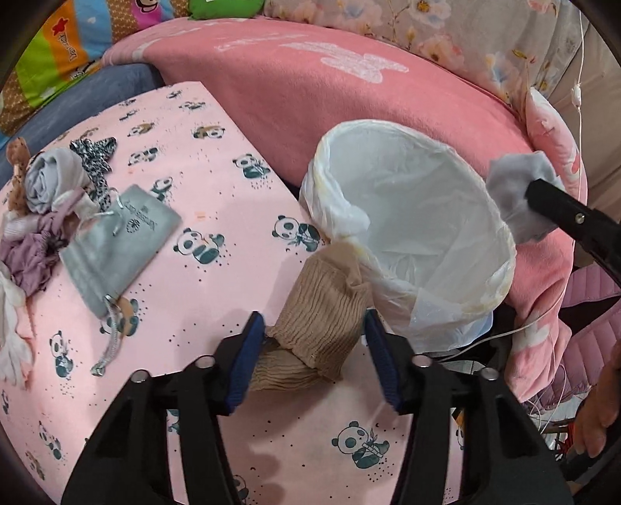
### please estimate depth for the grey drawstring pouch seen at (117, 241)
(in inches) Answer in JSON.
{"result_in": 5.0}

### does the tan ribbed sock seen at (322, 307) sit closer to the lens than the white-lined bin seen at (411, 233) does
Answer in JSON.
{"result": true}

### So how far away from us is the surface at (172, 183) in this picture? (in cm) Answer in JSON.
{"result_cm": 16.8}

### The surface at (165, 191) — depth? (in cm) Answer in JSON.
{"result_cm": 16.3}

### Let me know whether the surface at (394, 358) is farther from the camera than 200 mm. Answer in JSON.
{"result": false}

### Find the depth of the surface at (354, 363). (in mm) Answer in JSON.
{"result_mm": 130}

